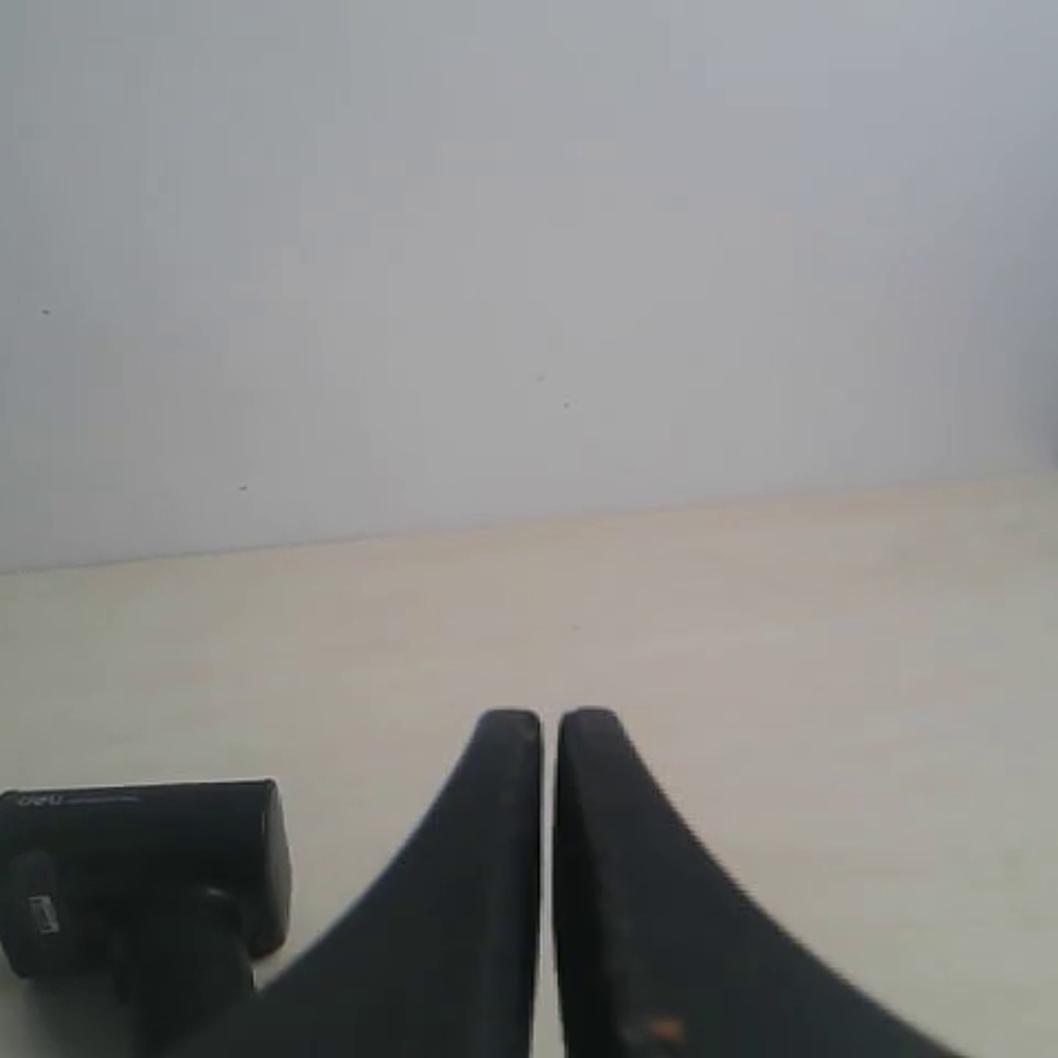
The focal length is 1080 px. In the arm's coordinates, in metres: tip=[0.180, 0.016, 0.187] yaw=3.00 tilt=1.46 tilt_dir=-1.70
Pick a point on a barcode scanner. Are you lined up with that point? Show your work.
Barcode scanner: at (157, 887)
Going straight down, the gripper lands: below the image
Offset right in the image ≈ -0.143 m
Offset up in the image ≈ 0.179 m
Image right, in the arm's axes = (cos(yaw), sin(yaw)) = (cos(3.00), sin(3.00)) = (-0.990, 0.141)
Image up, in the arm's axes = (-sin(yaw), cos(yaw)) = (-0.141, -0.990)
Move = offset right * image right + offset up * image up = -0.143 * (-0.990, 0.141) + 0.179 * (-0.141, -0.990) = (0.116, -0.197) m
Target = tip + move = (0.180, 0.016) + (0.116, -0.197) = (0.296, -0.181) m
Distance to move = sqrt(0.116^2 + (-0.197)^2) = 0.229 m
Lined up (within 0.02 m)? 0.229 >= 0.02, so no
